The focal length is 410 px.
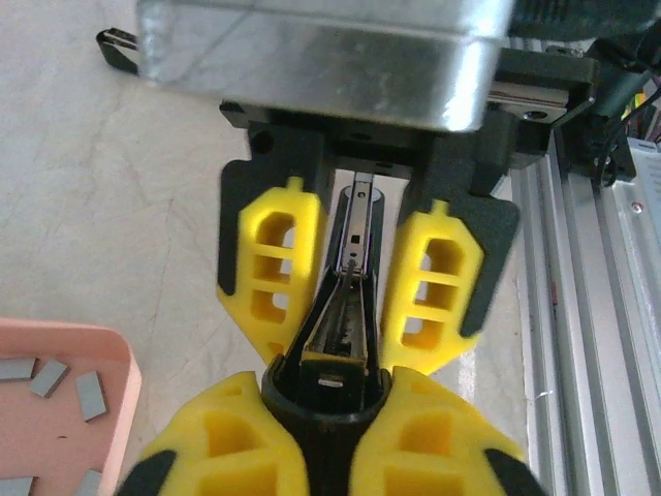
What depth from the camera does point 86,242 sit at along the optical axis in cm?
29.2

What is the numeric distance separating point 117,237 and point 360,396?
0.275 m

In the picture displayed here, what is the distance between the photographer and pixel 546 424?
0.261 meters

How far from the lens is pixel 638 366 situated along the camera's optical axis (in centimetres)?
28.9

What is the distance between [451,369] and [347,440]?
224 millimetres

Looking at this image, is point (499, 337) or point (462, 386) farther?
point (499, 337)

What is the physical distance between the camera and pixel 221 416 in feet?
0.236

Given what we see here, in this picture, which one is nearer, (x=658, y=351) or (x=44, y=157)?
(x=658, y=351)

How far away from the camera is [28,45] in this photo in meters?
0.395

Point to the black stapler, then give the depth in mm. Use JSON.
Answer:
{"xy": [328, 384], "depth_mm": 77}

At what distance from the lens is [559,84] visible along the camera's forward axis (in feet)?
0.319

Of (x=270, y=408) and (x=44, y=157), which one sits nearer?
(x=270, y=408)

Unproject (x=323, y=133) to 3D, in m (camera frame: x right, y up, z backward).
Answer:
(0.000, 0.031, -0.108)

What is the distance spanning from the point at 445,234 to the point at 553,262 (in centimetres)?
27.4

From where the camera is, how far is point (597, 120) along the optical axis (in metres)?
0.400

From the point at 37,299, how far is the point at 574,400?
36.6 centimetres

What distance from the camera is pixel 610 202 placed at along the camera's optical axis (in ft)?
1.209

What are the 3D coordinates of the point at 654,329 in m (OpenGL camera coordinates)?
(0.249, -0.060, -0.303)
